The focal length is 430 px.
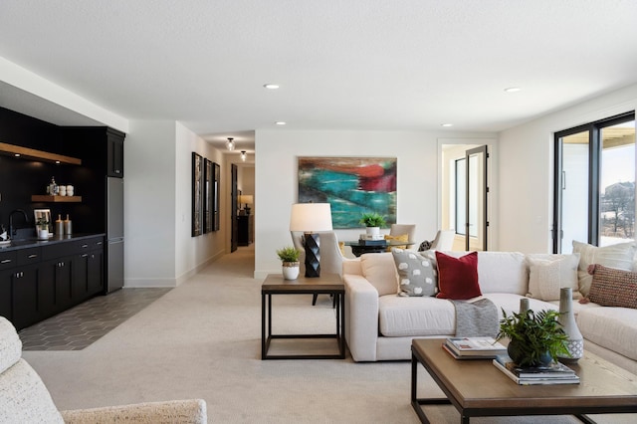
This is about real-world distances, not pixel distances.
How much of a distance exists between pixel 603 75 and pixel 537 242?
288cm

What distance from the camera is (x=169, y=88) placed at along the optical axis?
476cm

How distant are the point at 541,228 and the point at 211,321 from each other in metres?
4.88

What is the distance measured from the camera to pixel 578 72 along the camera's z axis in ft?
13.8

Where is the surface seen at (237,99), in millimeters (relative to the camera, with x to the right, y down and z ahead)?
(-992, -1382, 5270)

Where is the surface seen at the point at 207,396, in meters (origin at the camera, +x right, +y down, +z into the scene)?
(-0.73, 1.21, 2.83)

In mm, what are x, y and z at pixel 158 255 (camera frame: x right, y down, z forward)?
(-2471, 670, 6664)

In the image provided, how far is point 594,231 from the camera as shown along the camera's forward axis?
539 centimetres

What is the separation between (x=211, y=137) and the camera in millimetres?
8359

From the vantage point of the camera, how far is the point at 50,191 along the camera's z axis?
562cm

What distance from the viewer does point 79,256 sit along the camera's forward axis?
5.33m

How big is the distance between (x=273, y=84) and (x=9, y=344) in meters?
3.81

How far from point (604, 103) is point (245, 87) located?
419 cm

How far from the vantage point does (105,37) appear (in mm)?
3312

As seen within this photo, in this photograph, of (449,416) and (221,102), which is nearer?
(449,416)

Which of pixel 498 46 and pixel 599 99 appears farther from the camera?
pixel 599 99

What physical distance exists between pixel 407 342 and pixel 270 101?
3.38 m

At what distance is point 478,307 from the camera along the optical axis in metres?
3.41

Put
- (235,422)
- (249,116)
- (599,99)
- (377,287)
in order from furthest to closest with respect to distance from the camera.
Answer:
(249,116), (599,99), (377,287), (235,422)

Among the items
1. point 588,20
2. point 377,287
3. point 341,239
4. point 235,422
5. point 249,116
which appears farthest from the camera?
point 341,239

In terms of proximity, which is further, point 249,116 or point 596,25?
point 249,116

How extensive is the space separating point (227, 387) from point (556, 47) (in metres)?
3.67

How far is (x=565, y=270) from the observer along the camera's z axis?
3.79 metres
